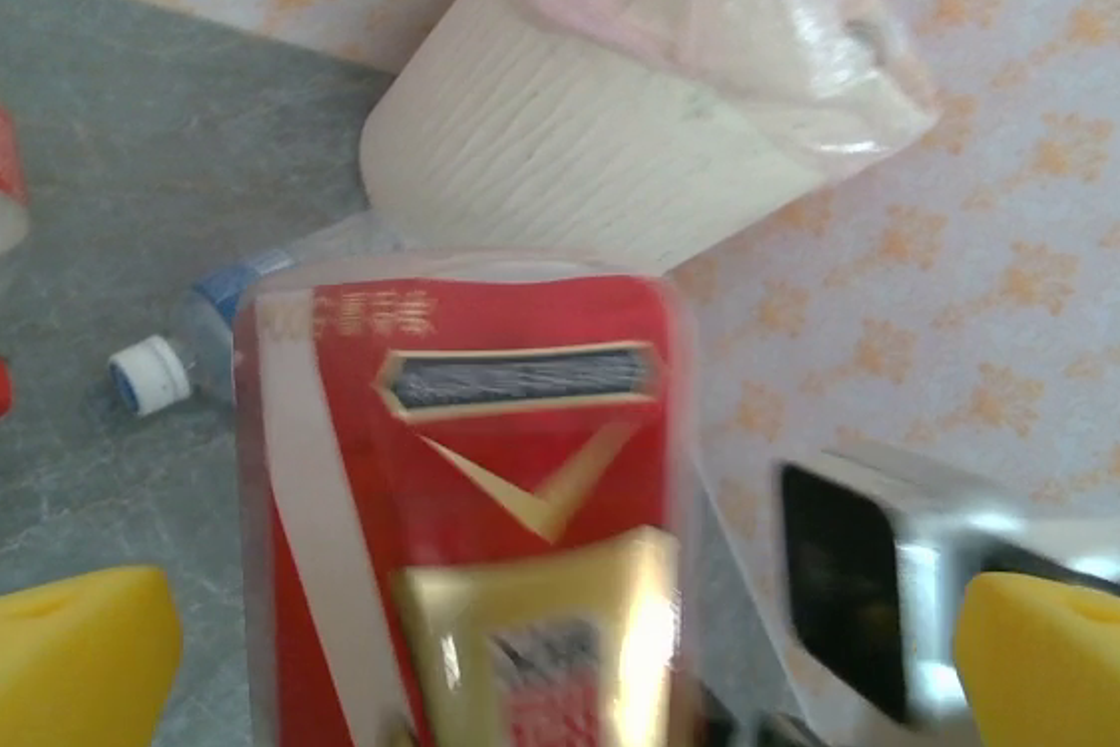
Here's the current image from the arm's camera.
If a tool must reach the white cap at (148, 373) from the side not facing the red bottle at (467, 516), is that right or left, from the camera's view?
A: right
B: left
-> B
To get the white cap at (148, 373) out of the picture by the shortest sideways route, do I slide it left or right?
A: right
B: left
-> B
